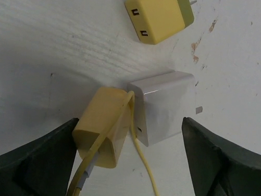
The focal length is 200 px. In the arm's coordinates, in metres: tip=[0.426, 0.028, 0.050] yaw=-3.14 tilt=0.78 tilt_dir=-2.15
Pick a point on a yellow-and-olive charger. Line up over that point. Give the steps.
Yellow-and-olive charger: pixel (159, 9)
Where the gripper would land: (128, 118)
Offset right in the picture ≈ 0.029 m
Offset up in the picture ≈ 0.081 m
Picture right, in the arm's axes = (cos(yaw), sin(yaw)) = (cos(-3.14), sin(-3.14)) = (-1.000, -0.002)
Picture up, in the arm's axes = (-sin(yaw), cos(yaw)) = (0.002, -1.000)
Move = offset right × picture right + offset up × picture up = 0.029 × (-1.000, -0.002) + 0.081 × (0.002, -1.000) = (-0.029, -0.081) m
Goal = tip + move = (0.426, 0.028) + (-0.029, -0.081) = (0.397, -0.053) m
Length of the move = √((-0.029)² + (-0.081)²) = 0.086 m
Lined up already (within 0.02 m)? 0.086 ≥ 0.02, so no
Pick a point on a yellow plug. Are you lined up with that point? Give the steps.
Yellow plug: pixel (103, 127)
Where the gripper would land: (128, 118)
Offset right in the picture ≈ -0.026 m
Offset up in the picture ≈ 0.006 m (measured parallel to the ground, though from here the point appears below the landing spot)
Picture right, in the arm's axes = (cos(yaw), sin(yaw)) = (cos(-3.14), sin(-3.14)) = (-1.000, -0.002)
Picture up, in the arm's axes = (-sin(yaw), cos(yaw)) = (0.002, -1.000)
Move = offset right × picture right + offset up × picture up = -0.026 × (-1.000, -0.002) + 0.006 × (0.002, -1.000) = (0.026, -0.006) m
Goal = tip + move = (0.426, 0.028) + (0.026, -0.006) = (0.452, 0.022) m
Length of the move = √(0.026² + (-0.006)²) = 0.027 m
Lined up (within 0.02 m)? 0.027 ≥ 0.02, so no
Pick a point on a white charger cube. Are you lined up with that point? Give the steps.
White charger cube: pixel (163, 108)
Where the gripper would land: (128, 118)
Offset right in the picture ≈ 0.035 m
Offset up in the picture ≈ 0.001 m
Picture right, in the arm's axes = (cos(yaw), sin(yaw)) = (cos(-3.14), sin(-3.14)) = (-1.000, -0.002)
Picture up, in the arm's axes = (-sin(yaw), cos(yaw)) = (0.002, -1.000)
Move = offset right × picture right + offset up × picture up = 0.035 × (-1.000, -0.002) + 0.001 × (0.002, -1.000) = (-0.035, -0.001) m
Goal = tip + move = (0.426, 0.028) + (-0.035, -0.001) = (0.391, 0.027) m
Length of the move = √((-0.035)² + (-0.001)²) = 0.035 m
Lined up (within 0.02 m)? 0.035 ≥ 0.02, so no
